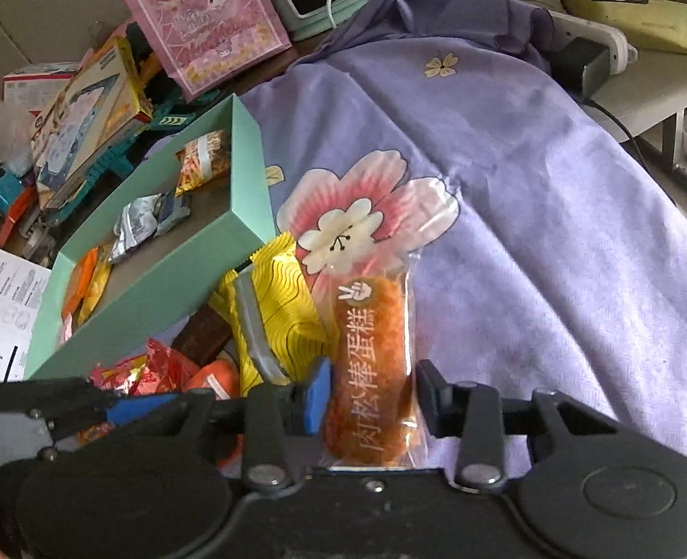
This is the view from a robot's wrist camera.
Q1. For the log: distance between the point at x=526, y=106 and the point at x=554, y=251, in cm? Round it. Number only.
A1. 15

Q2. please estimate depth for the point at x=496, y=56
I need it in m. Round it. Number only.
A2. 0.28

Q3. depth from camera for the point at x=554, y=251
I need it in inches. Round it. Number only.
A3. 7

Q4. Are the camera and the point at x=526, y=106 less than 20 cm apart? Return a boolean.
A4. False

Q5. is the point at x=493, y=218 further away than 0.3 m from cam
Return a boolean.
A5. False

